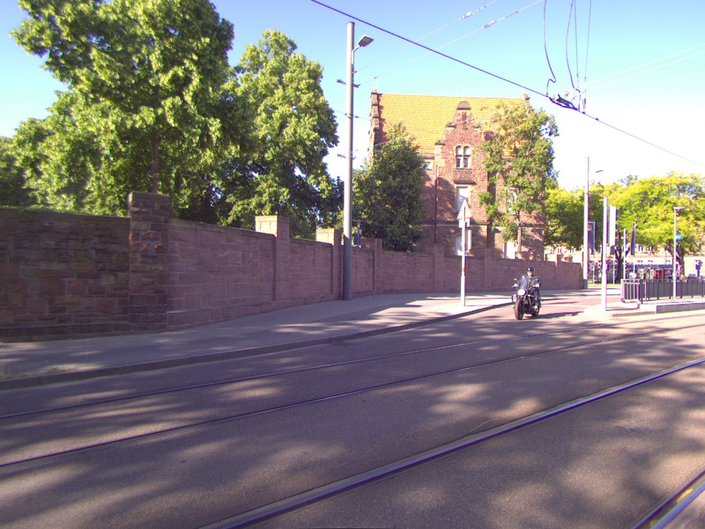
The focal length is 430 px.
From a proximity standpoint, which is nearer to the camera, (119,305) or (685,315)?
(119,305)

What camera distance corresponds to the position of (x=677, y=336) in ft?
33.2

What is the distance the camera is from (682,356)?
7738 mm

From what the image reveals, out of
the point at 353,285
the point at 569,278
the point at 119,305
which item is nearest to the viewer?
the point at 119,305

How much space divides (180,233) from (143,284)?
4.29 feet

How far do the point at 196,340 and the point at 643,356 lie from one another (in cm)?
800

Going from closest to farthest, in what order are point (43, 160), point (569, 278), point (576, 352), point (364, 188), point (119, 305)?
1. point (576, 352)
2. point (119, 305)
3. point (43, 160)
4. point (364, 188)
5. point (569, 278)

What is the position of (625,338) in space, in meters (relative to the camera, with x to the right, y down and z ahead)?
(6.16, 1.60, 9.81)

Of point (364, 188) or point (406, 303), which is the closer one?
point (406, 303)

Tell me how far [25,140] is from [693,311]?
26105 mm

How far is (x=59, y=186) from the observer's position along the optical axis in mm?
14594

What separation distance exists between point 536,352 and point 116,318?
8.12 metres

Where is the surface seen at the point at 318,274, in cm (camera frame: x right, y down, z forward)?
(-124, 37, 1588)

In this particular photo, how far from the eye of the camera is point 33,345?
23.7 feet

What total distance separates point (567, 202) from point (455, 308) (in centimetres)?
5414

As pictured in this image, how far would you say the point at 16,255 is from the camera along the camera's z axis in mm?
7763

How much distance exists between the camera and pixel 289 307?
42.4 feet

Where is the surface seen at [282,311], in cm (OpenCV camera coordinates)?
(-195, 125, 1212)

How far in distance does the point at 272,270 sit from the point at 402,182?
47.8ft

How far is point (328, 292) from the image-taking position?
16442 mm

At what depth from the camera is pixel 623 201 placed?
52.3m

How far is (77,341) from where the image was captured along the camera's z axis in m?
7.68

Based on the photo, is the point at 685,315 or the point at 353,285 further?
the point at 353,285
